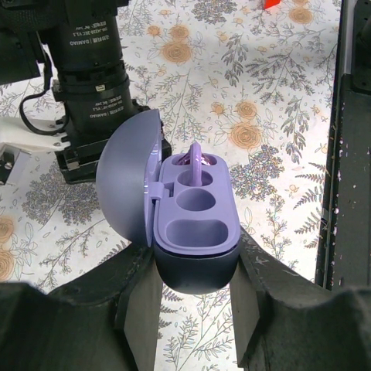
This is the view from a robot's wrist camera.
Is 8 cm more than the distance from the fingertips to the case @ [194, 232]?
Options: Yes | No
Yes
If I wanted my jaws lined up with the purple bud @ [193, 160], how far would I slide sideways?
0.1 cm left
